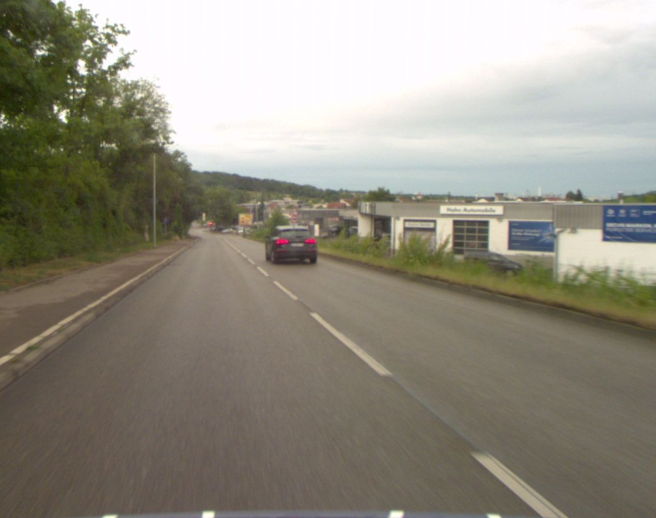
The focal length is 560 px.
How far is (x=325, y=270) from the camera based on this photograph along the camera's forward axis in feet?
69.3

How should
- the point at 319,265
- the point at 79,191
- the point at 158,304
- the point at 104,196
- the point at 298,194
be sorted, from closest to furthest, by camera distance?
the point at 158,304, the point at 319,265, the point at 79,191, the point at 104,196, the point at 298,194

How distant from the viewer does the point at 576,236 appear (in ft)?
115

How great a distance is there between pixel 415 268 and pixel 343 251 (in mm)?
12798

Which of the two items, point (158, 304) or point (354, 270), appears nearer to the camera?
point (158, 304)

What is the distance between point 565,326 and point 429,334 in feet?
7.99

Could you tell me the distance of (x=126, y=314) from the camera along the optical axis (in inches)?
409

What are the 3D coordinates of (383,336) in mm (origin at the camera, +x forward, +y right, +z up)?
(8787, 709, -1142)

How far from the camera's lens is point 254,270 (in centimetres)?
2116

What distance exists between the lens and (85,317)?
370 inches

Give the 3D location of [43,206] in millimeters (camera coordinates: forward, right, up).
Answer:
(17913, -10087, 1823)

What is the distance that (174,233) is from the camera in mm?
70314

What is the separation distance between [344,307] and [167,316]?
11.5 ft

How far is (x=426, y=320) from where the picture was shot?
10.3 metres

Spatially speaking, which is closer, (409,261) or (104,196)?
(409,261)

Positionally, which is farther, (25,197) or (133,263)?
(133,263)

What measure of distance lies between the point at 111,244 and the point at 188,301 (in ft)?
73.1

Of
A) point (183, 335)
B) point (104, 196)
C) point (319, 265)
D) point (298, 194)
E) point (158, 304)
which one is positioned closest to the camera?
point (183, 335)

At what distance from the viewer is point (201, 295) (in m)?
13.6

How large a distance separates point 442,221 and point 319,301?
1749 inches

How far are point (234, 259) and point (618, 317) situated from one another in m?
20.6

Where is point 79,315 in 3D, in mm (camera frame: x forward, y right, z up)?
(9489, -4575, -1046)

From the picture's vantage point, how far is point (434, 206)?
55.4m
